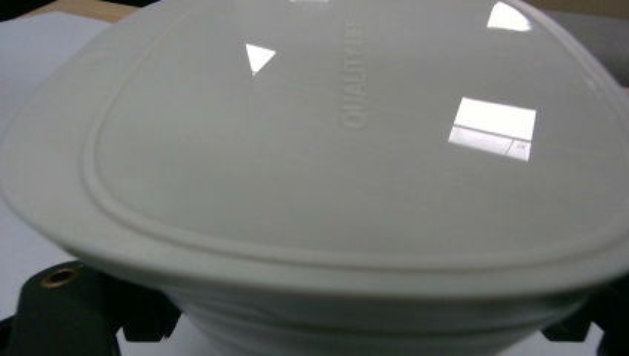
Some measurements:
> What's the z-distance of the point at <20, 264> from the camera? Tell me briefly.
The depth is 171 mm.
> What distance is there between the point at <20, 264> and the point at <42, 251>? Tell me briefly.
11 mm
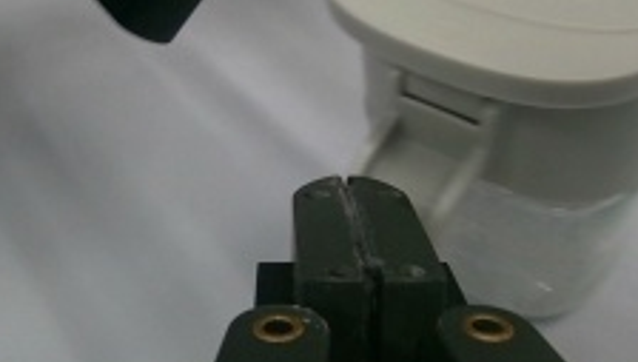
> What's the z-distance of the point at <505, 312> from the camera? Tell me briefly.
The depth is 77 mm.
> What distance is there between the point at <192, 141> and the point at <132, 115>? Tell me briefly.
34 mm
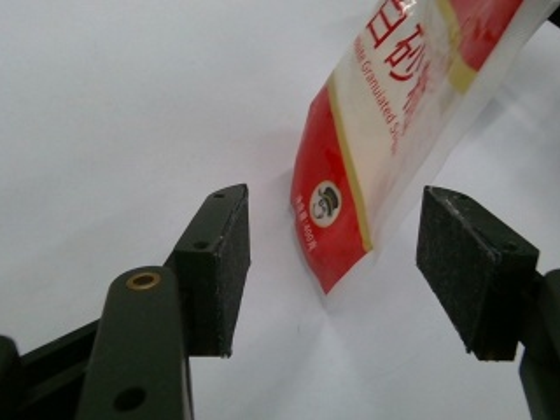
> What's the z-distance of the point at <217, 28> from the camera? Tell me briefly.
The depth is 299 mm.
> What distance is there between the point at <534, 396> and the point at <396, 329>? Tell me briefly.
142 mm
